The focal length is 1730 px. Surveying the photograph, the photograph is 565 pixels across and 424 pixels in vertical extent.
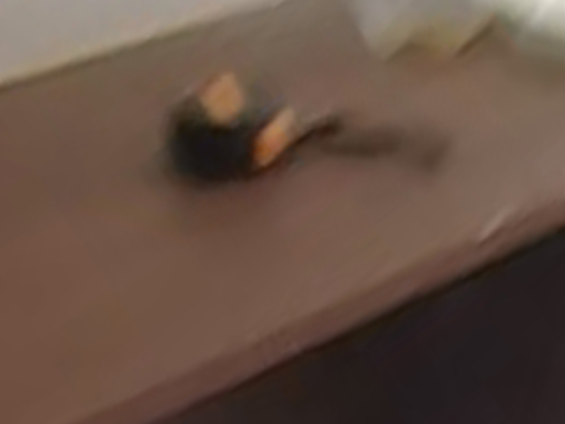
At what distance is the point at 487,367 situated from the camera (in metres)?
1.23

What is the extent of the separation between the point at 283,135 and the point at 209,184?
0.157ft

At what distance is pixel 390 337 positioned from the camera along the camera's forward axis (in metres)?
1.20

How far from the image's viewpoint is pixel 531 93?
102.2 cm

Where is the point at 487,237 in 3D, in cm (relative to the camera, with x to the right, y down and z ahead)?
(10.5, 1.3, 88.9)

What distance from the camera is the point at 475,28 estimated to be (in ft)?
3.56

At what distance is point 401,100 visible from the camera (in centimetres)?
100.8

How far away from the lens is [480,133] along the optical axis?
0.99 meters

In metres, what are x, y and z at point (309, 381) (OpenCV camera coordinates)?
(0.019, 0.116, 1.202)

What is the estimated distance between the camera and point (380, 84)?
1.02m

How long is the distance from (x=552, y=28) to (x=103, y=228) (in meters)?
0.34

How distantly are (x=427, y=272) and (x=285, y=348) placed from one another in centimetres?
8.4

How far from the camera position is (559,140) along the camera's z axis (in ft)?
3.23

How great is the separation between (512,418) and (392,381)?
110mm

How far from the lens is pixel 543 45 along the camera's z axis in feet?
3.50

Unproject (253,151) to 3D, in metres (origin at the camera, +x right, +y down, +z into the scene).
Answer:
(-0.015, -0.032, 0.928)
